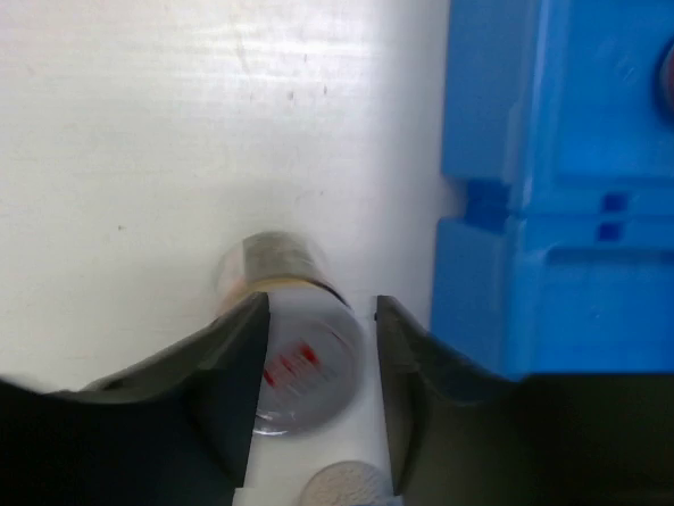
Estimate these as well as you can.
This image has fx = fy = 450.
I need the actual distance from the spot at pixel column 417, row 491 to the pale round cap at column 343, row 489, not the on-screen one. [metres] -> 0.222 metres
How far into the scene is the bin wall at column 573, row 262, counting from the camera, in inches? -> 11.0 inches
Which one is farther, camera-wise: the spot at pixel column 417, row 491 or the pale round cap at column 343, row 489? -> the pale round cap at column 343, row 489
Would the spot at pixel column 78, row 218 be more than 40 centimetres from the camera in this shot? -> no
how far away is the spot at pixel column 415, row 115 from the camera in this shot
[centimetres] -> 24.9 centimetres
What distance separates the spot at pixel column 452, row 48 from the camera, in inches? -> 9.3 inches
